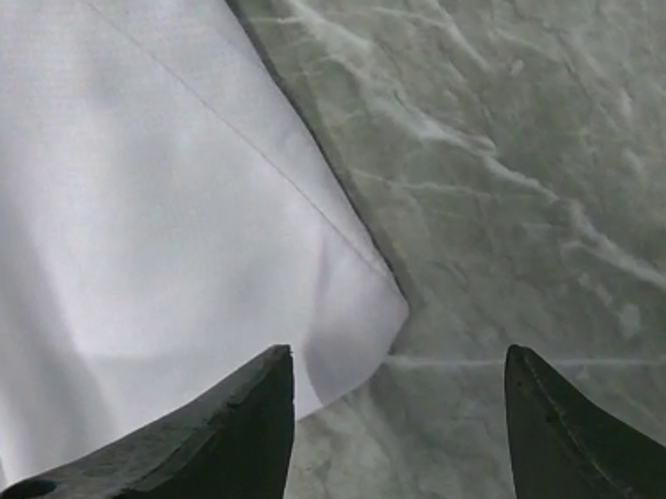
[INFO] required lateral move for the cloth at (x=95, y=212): left
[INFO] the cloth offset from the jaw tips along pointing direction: 30 millimeters
